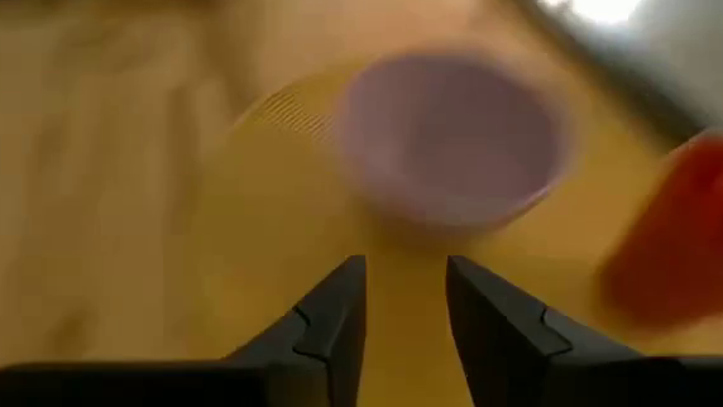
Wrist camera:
> How far is the spot at <90, 4> from me, looking through this camera?
Maybe 446 millimeters.
> What's farther from the viewpoint: the spot at <109, 162> or the spot at <228, 8>?
The spot at <228, 8> is more distant.
> How far is the spot at <109, 162> away from the spot at <90, 4>?
I get 244 millimeters.
> So how far away from us is the spot at <551, 263> in this picture?
277 millimeters.
